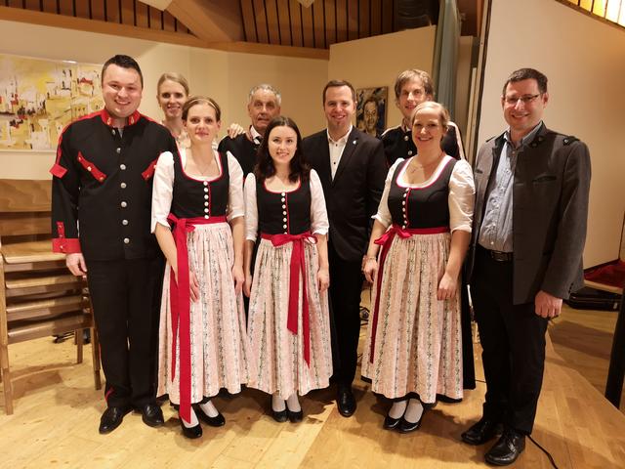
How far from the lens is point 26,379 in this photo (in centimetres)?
293

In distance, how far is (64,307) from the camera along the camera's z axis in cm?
268

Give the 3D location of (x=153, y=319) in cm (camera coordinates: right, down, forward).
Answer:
(-83, 44, 241)

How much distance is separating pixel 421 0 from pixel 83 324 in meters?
4.17

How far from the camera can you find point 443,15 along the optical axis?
13.2ft

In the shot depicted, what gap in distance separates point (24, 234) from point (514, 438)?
2.98 metres

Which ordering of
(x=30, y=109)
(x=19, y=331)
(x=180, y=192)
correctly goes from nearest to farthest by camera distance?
(x=180, y=192) < (x=19, y=331) < (x=30, y=109)

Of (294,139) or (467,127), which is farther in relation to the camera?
(467,127)

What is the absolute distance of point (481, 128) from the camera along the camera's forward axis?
3.66m

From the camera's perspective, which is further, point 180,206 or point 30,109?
point 30,109

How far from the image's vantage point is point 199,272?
2197mm

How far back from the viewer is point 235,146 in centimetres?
269

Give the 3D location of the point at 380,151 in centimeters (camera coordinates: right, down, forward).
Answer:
(37, -45, 250)

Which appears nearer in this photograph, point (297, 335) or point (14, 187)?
point (297, 335)

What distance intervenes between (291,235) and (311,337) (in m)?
0.56

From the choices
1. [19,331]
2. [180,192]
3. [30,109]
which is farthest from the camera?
[30,109]

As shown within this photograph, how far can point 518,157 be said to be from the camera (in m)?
1.95

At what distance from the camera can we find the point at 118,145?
223 cm

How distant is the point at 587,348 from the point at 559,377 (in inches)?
39.0

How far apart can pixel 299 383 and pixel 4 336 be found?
62.8 inches

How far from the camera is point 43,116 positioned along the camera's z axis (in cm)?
412

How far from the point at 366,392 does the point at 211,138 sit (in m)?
1.77

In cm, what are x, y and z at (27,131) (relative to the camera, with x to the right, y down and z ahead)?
(-253, -91, 407)
